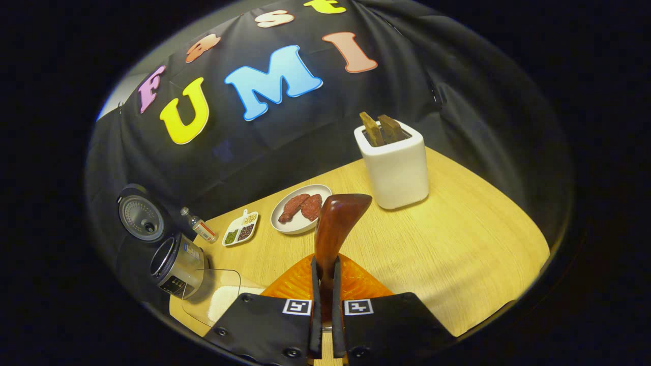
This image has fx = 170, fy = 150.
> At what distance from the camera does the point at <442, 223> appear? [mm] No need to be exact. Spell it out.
two hundred forty-five millimetres
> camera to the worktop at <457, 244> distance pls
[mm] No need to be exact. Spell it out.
one hundred ninety-three millimetres
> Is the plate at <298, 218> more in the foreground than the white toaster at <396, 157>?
no
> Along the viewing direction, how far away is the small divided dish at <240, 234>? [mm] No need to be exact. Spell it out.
four hundred seventy millimetres
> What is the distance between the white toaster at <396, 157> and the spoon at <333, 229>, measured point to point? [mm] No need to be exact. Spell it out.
two hundred two millimetres
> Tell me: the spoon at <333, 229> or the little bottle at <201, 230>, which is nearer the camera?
the spoon
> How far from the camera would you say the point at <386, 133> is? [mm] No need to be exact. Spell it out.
two hundred eighty-nine millimetres
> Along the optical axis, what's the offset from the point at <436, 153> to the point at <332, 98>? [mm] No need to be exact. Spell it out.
one hundred thirty-three millimetres
